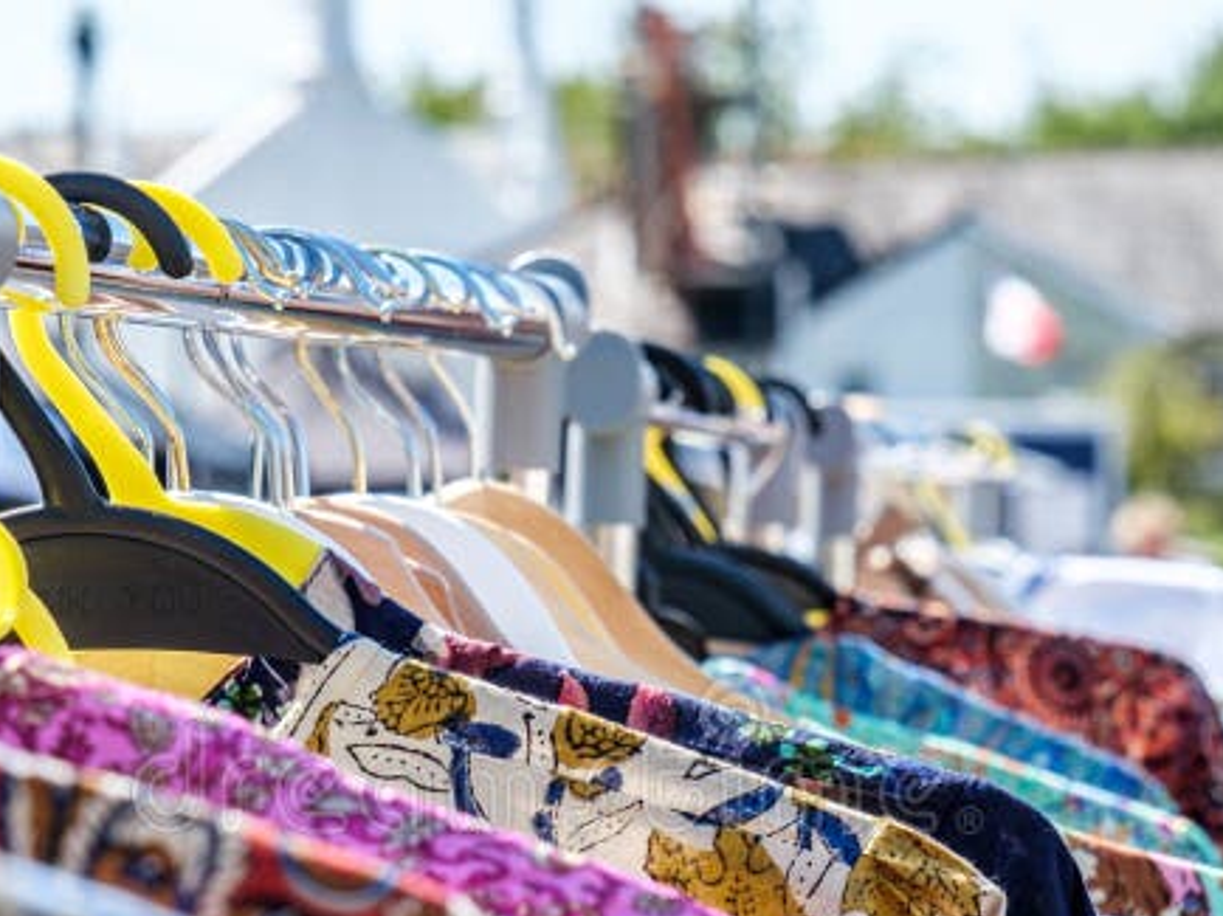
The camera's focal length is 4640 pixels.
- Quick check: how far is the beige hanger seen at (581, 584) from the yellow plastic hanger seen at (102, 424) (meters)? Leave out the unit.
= 0.46
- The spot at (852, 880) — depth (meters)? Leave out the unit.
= 2.44
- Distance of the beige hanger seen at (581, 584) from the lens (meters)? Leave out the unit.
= 3.01
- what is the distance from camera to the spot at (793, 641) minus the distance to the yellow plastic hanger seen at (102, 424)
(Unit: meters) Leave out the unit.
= 0.68
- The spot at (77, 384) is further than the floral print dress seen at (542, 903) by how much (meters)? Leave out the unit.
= 0.53
